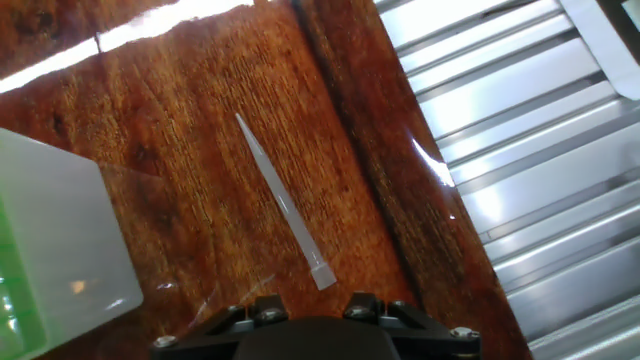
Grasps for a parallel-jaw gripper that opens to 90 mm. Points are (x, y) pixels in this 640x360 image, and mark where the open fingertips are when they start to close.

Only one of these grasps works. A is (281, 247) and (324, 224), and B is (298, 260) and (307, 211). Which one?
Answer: A

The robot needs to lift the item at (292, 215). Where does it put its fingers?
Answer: [[264, 209], [302, 188]]

